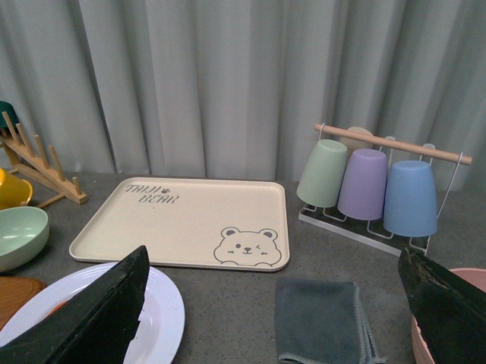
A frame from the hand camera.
L/R of the grey cloth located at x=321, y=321 w.r.t. gripper:
right
L/R of the plate located at x=156, y=343 w.r.t. gripper:
left
the grey cloth depth value (m):
0.398
